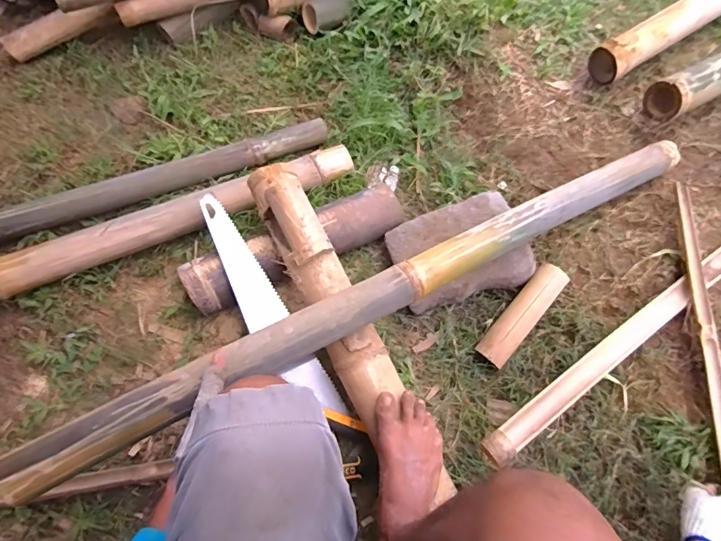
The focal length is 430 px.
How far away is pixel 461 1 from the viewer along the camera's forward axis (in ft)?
3.636

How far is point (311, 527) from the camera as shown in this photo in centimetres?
34.7

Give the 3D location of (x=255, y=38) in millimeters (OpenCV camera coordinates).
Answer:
(-279, -618, 1172)

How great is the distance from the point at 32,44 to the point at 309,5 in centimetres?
68.8

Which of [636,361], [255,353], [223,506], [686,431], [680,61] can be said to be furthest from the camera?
[680,61]

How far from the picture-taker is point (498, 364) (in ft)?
2.578

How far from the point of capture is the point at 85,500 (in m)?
0.728

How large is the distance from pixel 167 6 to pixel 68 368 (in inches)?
34.44

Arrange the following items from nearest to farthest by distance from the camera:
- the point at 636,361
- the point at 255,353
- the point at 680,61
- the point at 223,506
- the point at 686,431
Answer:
1. the point at 223,506
2. the point at 255,353
3. the point at 686,431
4. the point at 636,361
5. the point at 680,61

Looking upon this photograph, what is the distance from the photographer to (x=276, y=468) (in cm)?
31.6

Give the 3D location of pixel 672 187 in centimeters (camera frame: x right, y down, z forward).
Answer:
(64.1, -16.9, 86.2)

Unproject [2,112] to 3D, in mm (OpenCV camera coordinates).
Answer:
(-843, -372, 1062)

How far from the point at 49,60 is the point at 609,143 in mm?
1365

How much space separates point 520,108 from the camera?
38.77 inches

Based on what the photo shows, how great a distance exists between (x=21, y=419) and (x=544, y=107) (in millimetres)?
1219

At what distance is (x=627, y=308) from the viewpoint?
2.603ft

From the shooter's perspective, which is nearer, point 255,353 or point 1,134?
point 255,353

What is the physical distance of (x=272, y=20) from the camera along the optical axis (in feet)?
3.786

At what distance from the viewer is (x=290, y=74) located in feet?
3.728

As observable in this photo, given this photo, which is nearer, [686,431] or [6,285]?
[686,431]

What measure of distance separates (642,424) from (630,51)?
0.769 meters

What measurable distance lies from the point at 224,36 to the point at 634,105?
1.031 metres
